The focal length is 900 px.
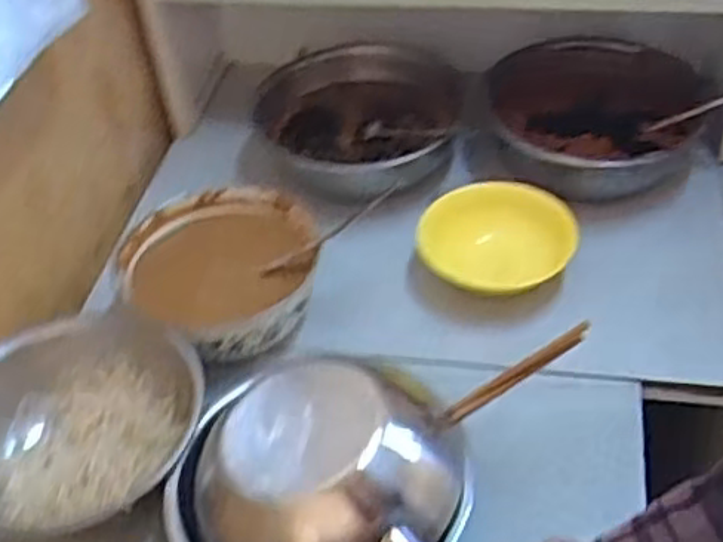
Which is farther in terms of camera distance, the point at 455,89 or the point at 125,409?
the point at 455,89

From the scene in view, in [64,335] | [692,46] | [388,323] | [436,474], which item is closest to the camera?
[436,474]

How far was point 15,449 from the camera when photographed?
0.85m

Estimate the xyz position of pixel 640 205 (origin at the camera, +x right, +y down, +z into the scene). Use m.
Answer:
(0.307, -0.073, 0.983)

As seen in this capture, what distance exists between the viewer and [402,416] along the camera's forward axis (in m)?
0.71

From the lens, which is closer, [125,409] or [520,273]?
[125,409]

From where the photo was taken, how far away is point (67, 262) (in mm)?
996

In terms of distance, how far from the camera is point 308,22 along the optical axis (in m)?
1.24

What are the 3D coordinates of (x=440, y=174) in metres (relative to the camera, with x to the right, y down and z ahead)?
(0.088, -0.108, 1.004)

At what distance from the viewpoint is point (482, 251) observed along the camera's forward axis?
3.175 ft

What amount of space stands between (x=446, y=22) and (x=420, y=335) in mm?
502

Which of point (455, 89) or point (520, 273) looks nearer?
point (520, 273)

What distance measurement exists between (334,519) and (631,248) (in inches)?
19.02

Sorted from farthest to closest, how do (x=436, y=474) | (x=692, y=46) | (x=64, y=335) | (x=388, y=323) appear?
1. (x=692, y=46)
2. (x=388, y=323)
3. (x=64, y=335)
4. (x=436, y=474)

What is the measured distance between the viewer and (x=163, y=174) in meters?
1.16

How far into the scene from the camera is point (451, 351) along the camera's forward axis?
90.2 cm

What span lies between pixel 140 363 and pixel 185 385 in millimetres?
47

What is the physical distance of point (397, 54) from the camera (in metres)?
1.18

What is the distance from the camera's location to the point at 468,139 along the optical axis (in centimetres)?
99.7

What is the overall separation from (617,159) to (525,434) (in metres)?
0.33

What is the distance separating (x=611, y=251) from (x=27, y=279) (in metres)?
0.60

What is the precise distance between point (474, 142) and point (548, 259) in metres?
0.15

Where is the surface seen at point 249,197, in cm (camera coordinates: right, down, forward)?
(-12.2, -8.0, 98.9)
